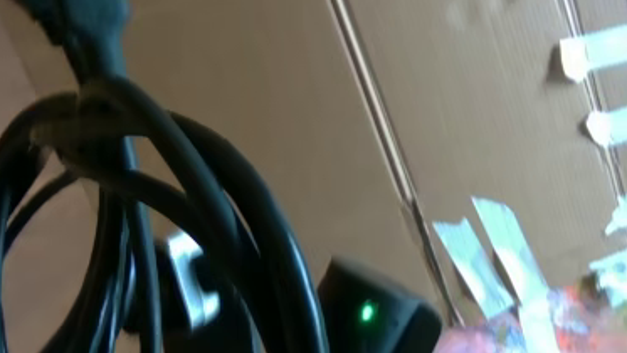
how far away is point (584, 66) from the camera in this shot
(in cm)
79.0 cm from the camera.

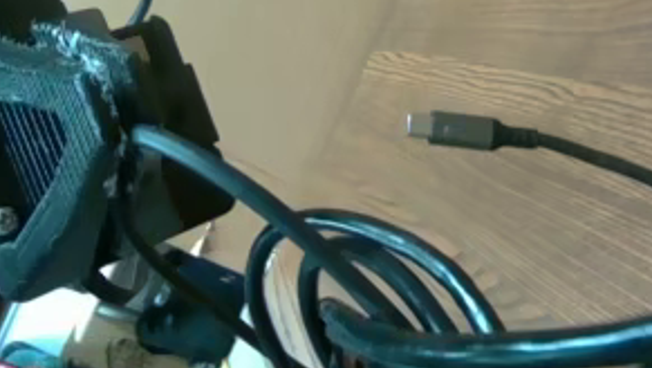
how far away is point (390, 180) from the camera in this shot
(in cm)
79.4 cm from the camera.

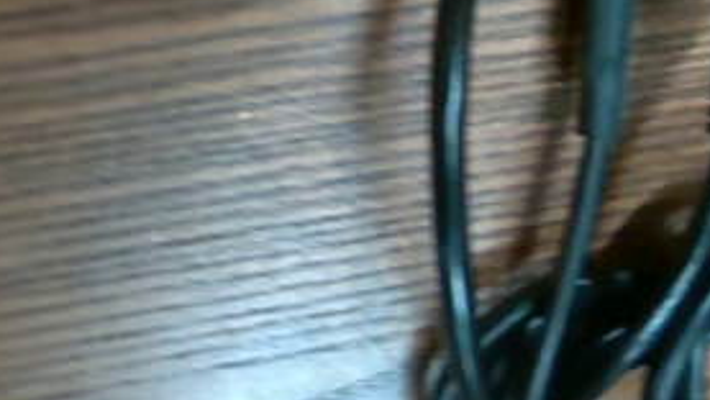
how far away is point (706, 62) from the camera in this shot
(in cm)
14.0 cm from the camera.

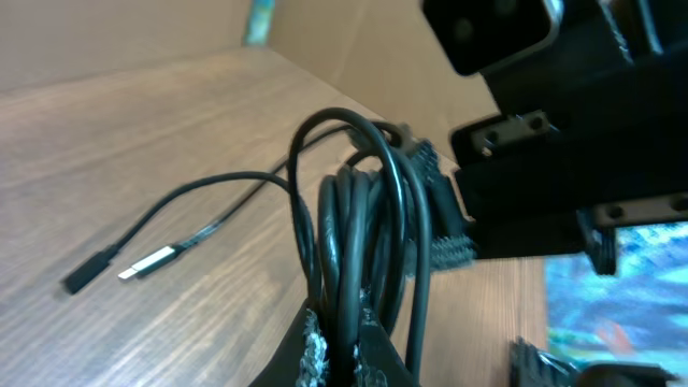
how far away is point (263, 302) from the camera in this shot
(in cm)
38.4 cm from the camera.

